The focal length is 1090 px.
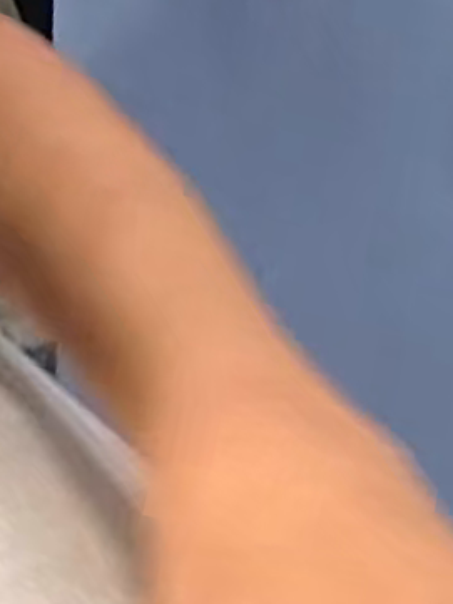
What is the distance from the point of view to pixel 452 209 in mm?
771

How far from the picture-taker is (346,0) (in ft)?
2.627

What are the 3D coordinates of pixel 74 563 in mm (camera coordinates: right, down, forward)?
(-33, 57, 246)

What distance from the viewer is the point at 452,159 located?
2.519 ft

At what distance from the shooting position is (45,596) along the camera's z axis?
0.240m

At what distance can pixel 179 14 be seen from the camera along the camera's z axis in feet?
2.775

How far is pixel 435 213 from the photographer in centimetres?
77.5

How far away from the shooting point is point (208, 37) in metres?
0.837

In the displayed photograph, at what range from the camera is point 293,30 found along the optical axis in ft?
2.639

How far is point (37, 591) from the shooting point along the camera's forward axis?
24.2 cm
